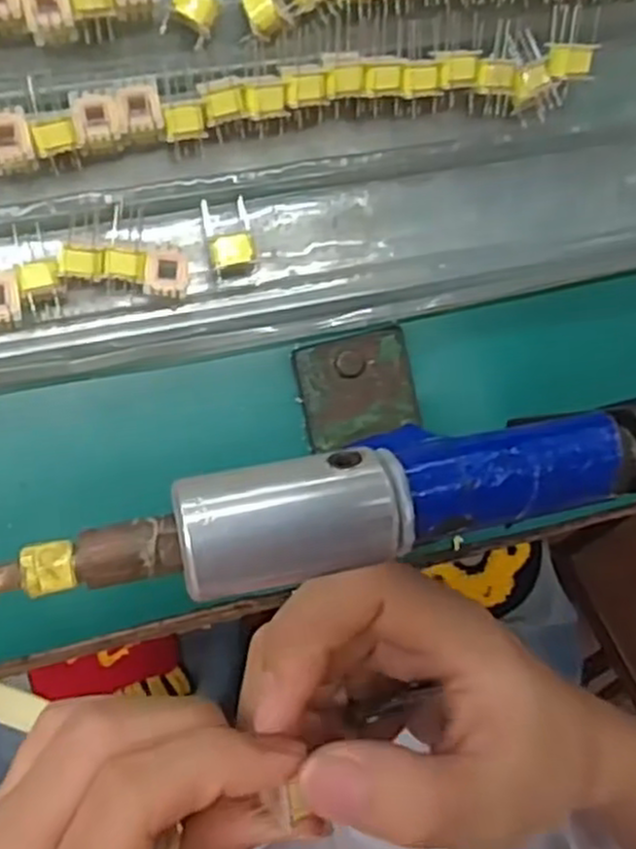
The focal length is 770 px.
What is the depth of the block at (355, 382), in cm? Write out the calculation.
Edges: (300, 402), (412, 376)
Real size ≈ 4.2 cm
Size in pixels = √((412 − 300)² + (402 − 376)²) = 115 px
Distance from the camera = focal length × real size ÷ size in pixels = 770 × 4.2 ÷ 115 = 28.1 cm
